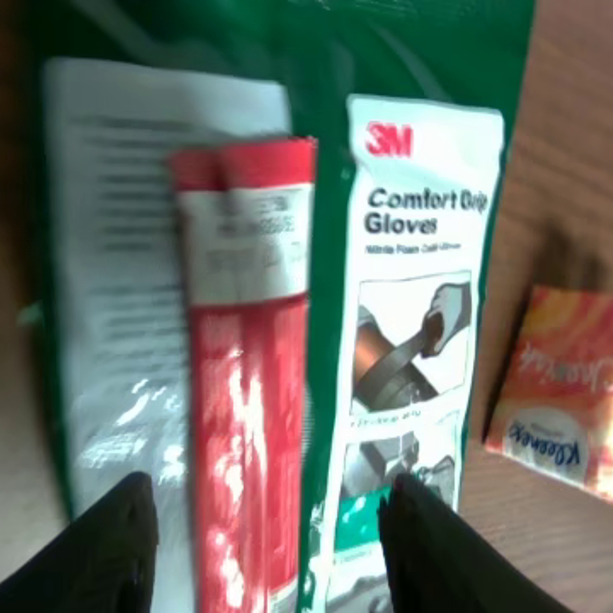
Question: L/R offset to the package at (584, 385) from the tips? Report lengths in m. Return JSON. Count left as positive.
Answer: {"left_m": -0.117}

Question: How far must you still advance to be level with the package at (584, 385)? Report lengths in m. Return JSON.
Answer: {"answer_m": 0.096}

